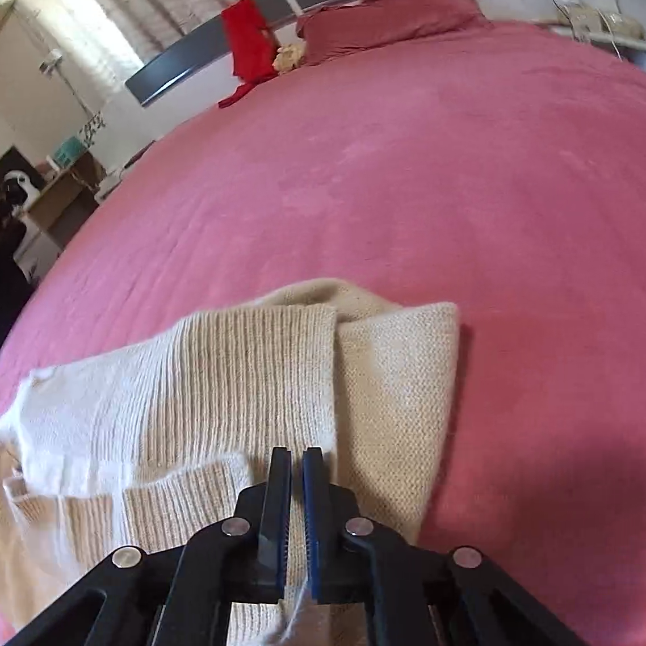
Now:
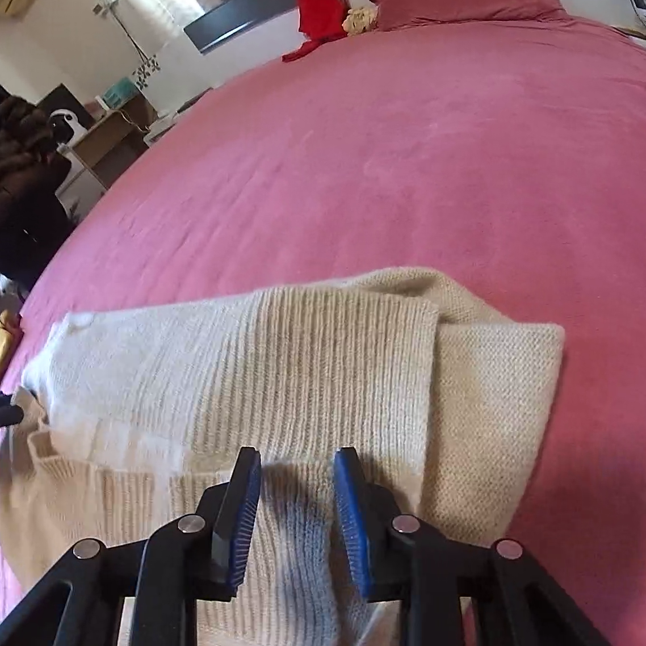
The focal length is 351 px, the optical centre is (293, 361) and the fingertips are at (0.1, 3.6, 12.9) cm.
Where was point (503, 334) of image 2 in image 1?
[395, 320]
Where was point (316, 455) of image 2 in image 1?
[236, 452]
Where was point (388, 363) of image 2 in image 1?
[294, 363]
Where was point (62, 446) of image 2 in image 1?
[34, 486]
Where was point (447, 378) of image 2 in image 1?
[350, 370]
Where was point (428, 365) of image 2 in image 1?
[330, 360]
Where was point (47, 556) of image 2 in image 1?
[31, 592]
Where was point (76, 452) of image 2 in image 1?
[47, 489]
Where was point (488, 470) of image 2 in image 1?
[396, 444]
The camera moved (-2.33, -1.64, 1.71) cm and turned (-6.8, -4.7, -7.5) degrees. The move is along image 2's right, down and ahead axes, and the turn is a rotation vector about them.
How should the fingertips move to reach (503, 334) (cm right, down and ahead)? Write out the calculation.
Same point in image 1: (395, 320)
Lens distortion: too large to triangulate
Depth by eye ≈ 12.8 cm
Right of the camera ≈ 8.9 cm
Down from the camera ≈ -1.2 cm
Offset = (right, down, depth) - fingertips = (8.9, -1.2, 12.8) - (0.1, 3.6, 12.9) = (8.8, -4.8, -0.1) cm
Is that point where the fingertips would close? no
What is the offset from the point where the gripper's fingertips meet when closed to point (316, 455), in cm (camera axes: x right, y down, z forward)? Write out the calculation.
Same point in image 1: (236, 452)
Lens distortion: small
Without the rotation = (236, 452) rotated by (6.8, 4.7, 7.5) degrees = (258, 402)
Disparity in x = 258 - 316 = -58 px
Pixels from centre = 258 - 293 = -35 px
Depth = (focal length × move right - pixels from centre × move ahead) / disparity = (351 × (-2.33) - (-35) × 1.71) / (-58) = (-817.83 - (-59.85)) / (-58) = -757.98 / (-58) = 13.1 cm
Right of the camera = (x - centre x) × depth / focal length = (316 - 293) × 13.1 / 351 = 0.9 cm
Down from the camera = (y - centre y) × depth / focal length = (455 - 361) × 13.1 / 351 = 3.5 cm
Offset = (right, down, depth) - fingertips = (0.9, 3.5, 13.1) - (0.1, 3.6, 12.9) = (0.8, -0.1, 0.2) cm
Is that point where the fingertips would close? yes
